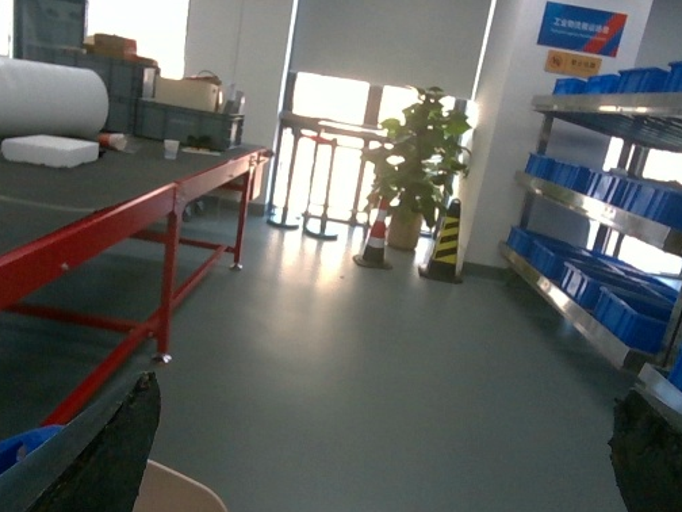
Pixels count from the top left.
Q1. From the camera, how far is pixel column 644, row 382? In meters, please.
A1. 2.421m

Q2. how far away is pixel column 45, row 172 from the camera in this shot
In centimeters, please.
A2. 198.4cm

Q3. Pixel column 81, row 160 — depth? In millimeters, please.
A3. 2260mm

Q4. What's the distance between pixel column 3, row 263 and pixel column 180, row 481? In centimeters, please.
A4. 93.6cm

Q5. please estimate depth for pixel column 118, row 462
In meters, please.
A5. 0.084m

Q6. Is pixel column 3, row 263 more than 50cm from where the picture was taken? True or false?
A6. True

